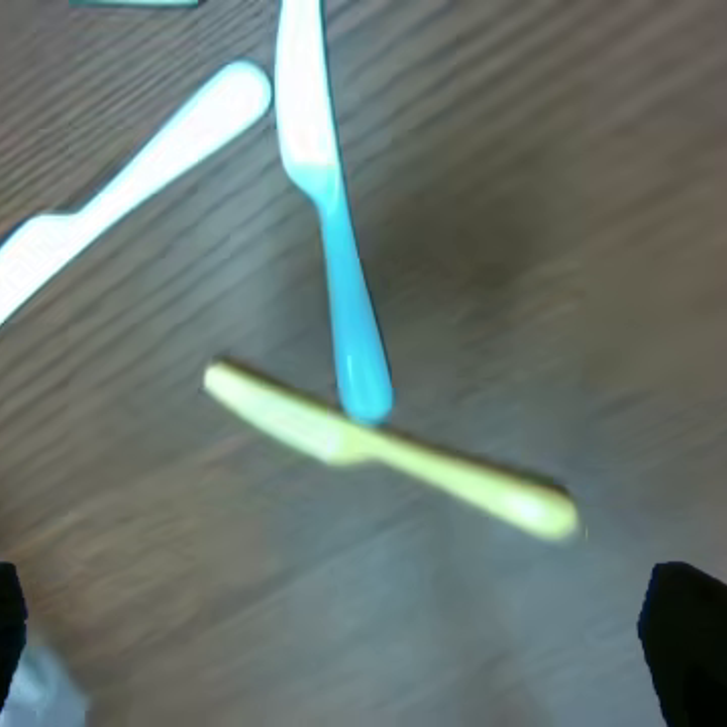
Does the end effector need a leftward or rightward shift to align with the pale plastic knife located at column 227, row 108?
With respect to the fingers, the pale plastic knife located at column 227, row 108 is located on the left.
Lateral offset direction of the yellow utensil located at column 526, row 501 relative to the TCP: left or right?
The yellow utensil is positioned to the gripper's right.
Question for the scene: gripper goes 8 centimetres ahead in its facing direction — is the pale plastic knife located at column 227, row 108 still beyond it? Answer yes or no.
Yes.
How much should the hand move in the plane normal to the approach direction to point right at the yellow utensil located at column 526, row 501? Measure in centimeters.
The alignment correction needed for the yellow utensil located at column 526, row 501 in gripper coordinates is 9.0 centimetres to the right and 10.8 centimetres down.
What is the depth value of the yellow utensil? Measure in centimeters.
The distance between the lens and the yellow utensil is 29.2 centimetres.
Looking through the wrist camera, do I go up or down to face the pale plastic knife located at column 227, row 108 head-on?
Pointing the TCP at the pale plastic knife located at column 227, row 108 means moving it in the image up.
